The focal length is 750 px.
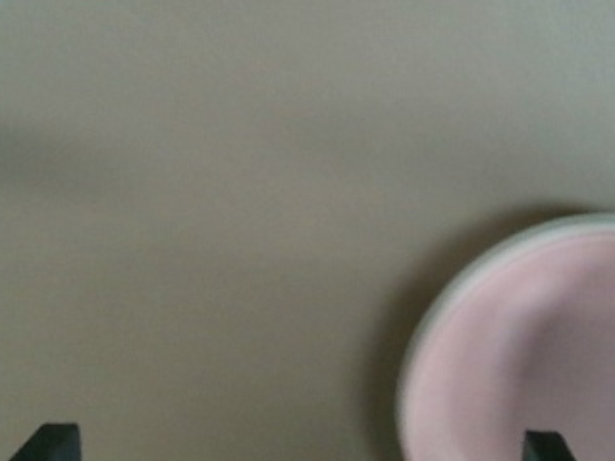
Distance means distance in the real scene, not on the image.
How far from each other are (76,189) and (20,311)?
6.8 centimetres

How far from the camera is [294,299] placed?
15.23 inches

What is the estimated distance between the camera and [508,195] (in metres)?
0.381

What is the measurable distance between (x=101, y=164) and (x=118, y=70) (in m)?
0.045

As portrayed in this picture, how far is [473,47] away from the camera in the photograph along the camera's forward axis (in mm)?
355

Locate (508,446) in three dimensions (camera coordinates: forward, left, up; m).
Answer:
(0.406, -0.109, -0.117)

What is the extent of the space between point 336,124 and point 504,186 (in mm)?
94

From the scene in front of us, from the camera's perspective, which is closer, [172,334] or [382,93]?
[382,93]

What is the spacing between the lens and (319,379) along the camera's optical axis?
1.323 feet

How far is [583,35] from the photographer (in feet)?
1.175

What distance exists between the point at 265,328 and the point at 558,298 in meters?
0.152

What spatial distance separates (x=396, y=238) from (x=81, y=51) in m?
0.175

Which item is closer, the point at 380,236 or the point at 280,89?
the point at 280,89

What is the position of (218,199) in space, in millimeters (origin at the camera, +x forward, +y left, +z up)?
(366, 43, 15)

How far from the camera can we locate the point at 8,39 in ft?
1.089

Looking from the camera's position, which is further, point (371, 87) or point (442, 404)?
point (442, 404)

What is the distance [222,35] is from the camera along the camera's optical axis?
341 millimetres

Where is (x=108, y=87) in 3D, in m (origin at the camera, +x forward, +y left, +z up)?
(0.343, 0.090, 0.065)

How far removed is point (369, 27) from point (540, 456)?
0.820 ft

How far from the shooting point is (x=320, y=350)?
39.8cm

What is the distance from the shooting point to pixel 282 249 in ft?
1.238
